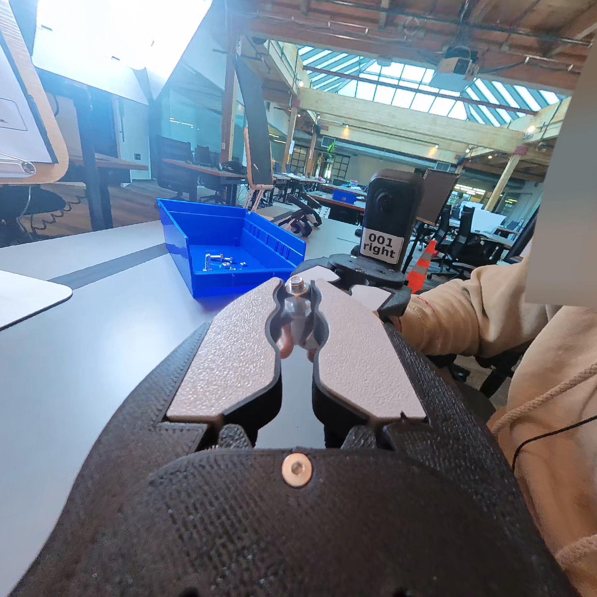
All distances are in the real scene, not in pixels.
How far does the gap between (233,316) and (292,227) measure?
3.400 ft

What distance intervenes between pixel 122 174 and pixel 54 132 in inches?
77.72

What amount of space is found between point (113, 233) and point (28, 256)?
19.9cm

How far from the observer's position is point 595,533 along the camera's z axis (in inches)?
6.80

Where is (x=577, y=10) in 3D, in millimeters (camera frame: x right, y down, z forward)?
(3357, -3462, 3010)

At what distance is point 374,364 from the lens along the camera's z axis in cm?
7.8

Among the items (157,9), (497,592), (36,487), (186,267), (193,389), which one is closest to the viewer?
(497,592)

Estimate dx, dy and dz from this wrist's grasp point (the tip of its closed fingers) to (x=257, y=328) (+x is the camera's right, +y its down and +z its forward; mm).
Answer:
(-14, 20, -52)

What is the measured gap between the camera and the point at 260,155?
113.9 centimetres

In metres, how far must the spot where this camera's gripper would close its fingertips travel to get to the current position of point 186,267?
0.304

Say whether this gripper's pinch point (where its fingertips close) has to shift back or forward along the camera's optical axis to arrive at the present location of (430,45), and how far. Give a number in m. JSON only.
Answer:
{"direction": "forward", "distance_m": 3.661}

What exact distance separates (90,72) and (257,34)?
18.123 ft

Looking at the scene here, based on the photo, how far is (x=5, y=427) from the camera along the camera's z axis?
191mm

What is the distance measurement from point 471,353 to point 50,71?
0.815 metres

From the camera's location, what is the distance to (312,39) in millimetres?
4128

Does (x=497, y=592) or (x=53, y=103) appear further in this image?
(x=53, y=103)

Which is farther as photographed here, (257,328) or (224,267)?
(224,267)

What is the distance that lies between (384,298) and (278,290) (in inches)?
3.81

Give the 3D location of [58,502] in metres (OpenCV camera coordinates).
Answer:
(-0.154, 0.130, 0.160)

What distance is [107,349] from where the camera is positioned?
0.279m

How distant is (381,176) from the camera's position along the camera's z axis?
0.684ft

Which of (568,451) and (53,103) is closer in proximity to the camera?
(568,451)

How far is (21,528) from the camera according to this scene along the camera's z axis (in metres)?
0.147

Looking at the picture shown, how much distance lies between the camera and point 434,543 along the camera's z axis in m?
0.041

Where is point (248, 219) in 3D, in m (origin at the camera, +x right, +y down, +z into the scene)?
(-0.131, -0.204, 0.651)

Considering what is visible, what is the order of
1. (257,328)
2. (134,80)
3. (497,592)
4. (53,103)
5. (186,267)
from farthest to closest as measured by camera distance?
1. (53,103)
2. (134,80)
3. (186,267)
4. (257,328)
5. (497,592)

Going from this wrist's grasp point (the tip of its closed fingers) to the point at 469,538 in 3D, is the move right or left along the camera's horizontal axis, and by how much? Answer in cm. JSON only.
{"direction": "right", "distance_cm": 2.9}
